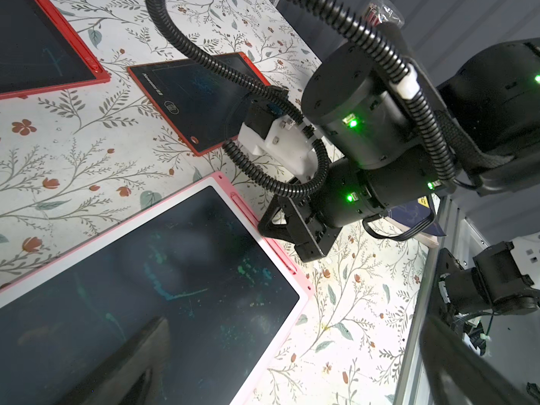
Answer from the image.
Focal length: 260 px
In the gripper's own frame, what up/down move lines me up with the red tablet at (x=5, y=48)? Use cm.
up by 8.4
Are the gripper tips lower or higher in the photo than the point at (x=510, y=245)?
lower
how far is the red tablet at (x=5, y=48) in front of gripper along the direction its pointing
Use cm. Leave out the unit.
23.0
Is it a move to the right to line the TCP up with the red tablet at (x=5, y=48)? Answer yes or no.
no
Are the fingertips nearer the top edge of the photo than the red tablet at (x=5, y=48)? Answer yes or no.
no
